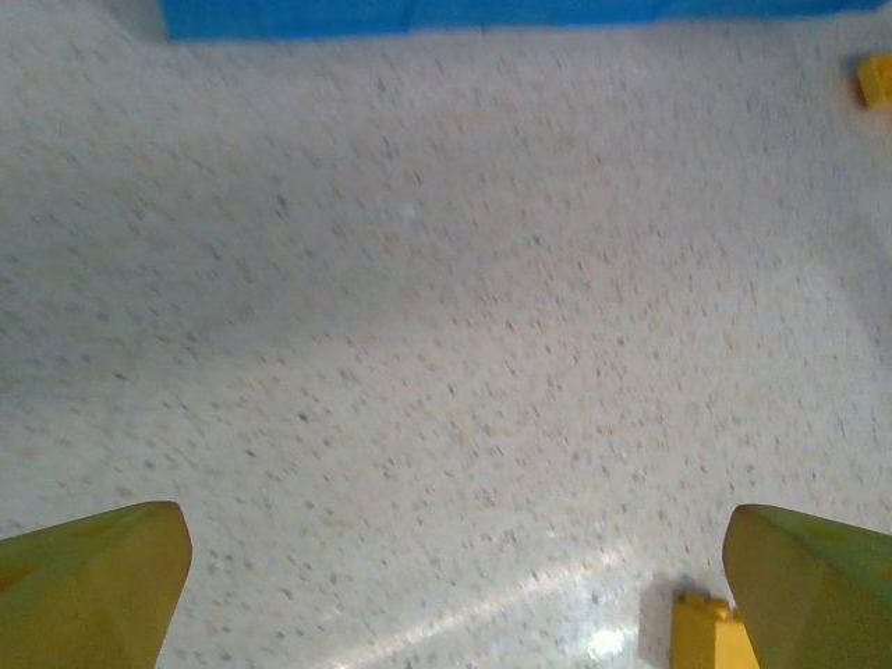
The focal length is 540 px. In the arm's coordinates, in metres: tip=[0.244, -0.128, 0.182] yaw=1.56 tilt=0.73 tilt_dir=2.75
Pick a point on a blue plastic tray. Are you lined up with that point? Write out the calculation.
Blue plastic tray: pixel (296, 21)
Spot straight below the gripper: (341, 473)
Offset right in the picture ≈ -0.034 m
Offset up in the picture ≈ 0.205 m
Picture right, in the arm's axes = (cos(yaw), sin(yaw)) = (cos(1.56), sin(1.56)) = (0.011, 1.000)
Picture up, in the arm's axes = (-sin(yaw), cos(yaw)) = (-1.000, 0.011)
Move = offset right · picture right + offset up · picture up = -0.034 · (0.011, 1.000) + 0.205 · (-1.000, 0.011) = (-0.205, -0.032) m
Target = tip + move = (0.244, -0.128) + (-0.205, -0.032) = (0.039, -0.160) m
Distance to move = √((-0.205)² + (-0.032)²) = 0.207 m
Lined up (within 0.02 m)? 0.207 ≥ 0.02, so no
